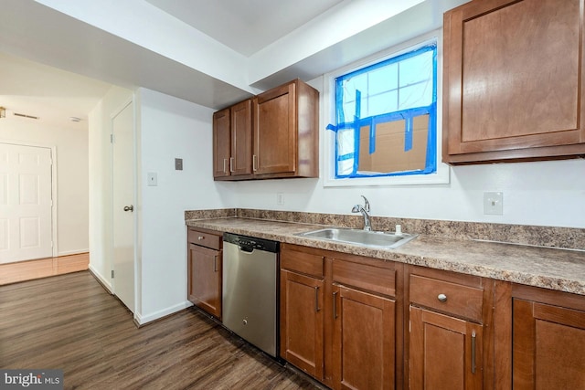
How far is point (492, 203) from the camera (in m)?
1.403
